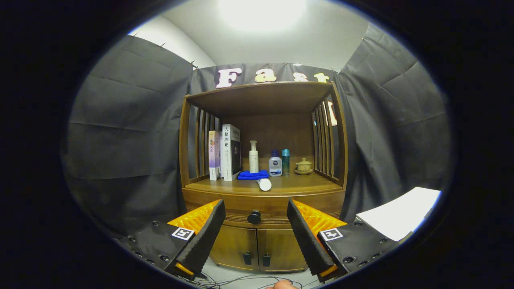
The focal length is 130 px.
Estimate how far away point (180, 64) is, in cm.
105.7
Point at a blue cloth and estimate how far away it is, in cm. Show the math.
Location: (253, 175)
Edge pixels: (238, 175), (268, 174)
Apparent size = √((268 − 238)² + (175 − 174)²) = 30 px
Physical size ≈ 15.3 cm
Distance = focal length × physical size ÷ apparent size = 130 × 15.3 ÷ 30 = 66.3 cm
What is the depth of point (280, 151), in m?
0.81
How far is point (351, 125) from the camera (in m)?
1.11
